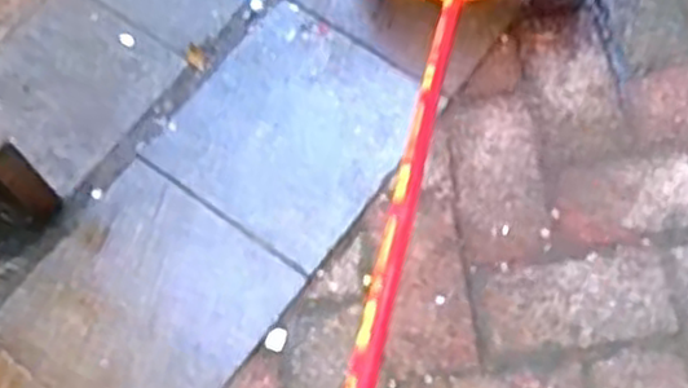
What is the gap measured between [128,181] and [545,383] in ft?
1.975

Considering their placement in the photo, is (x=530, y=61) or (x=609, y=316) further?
(x=530, y=61)

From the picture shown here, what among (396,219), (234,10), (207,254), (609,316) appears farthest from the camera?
(234,10)

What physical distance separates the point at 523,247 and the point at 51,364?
0.593 meters

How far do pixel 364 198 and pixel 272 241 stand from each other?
128mm

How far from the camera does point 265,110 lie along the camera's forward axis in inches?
49.04

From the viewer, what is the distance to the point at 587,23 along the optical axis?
120.7 cm

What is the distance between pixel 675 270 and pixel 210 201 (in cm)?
59.5

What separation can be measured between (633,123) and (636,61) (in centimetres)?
9.6

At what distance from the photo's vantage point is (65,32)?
1.352 meters

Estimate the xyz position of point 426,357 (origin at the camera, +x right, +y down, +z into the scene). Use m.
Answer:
(0.099, 0.195, 1.065)

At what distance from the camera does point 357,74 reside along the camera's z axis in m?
1.237

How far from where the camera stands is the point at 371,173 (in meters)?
1.170

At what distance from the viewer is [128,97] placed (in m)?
1.283

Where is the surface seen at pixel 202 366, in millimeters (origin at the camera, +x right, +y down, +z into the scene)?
(-167, 207, 1112)

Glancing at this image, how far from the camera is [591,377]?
1.024 metres

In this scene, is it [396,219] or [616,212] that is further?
[616,212]

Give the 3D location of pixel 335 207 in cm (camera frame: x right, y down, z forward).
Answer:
(-0.9, 1.7, 116.5)

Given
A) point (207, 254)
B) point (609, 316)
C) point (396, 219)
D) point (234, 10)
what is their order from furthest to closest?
point (234, 10)
point (207, 254)
point (609, 316)
point (396, 219)

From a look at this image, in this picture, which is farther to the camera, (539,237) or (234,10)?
(234,10)

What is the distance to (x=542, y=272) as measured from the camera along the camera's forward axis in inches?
42.60

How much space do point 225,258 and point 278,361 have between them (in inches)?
5.89

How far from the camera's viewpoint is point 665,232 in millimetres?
1074
